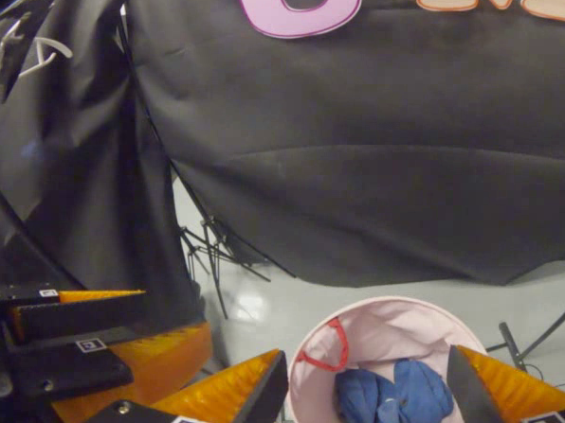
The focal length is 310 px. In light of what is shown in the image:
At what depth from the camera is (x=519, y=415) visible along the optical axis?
0.176ft

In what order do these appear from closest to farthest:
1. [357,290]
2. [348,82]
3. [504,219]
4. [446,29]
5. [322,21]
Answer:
[446,29]
[322,21]
[348,82]
[504,219]
[357,290]

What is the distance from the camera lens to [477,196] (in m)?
0.660

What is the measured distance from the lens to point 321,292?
1349 millimetres

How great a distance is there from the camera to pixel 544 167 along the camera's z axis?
0.510 meters

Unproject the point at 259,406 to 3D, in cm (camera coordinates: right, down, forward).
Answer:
(-1.5, 8.6, 9.8)

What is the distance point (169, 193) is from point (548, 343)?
1578mm

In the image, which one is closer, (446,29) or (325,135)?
(446,29)

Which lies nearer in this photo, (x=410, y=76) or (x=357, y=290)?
(x=410, y=76)

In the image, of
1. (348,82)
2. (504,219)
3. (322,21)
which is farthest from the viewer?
(504,219)

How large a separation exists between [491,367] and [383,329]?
25.29 inches

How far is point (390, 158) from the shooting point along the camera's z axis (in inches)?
26.56

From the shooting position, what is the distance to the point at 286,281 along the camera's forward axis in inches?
56.77

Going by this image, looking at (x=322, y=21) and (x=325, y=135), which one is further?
(x=325, y=135)

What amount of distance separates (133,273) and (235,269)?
708 millimetres

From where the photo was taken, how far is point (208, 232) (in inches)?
50.24

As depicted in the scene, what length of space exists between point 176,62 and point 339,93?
0.396 m

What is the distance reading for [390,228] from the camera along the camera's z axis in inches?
33.97

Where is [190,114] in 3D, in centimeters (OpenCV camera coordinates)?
(-25.0, -27.9, 72.6)

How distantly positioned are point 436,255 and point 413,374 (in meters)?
0.457

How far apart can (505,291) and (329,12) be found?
1.361m

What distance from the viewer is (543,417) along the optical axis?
4.3 cm

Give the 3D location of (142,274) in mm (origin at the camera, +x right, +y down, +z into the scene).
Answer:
(-505, 232, 970)
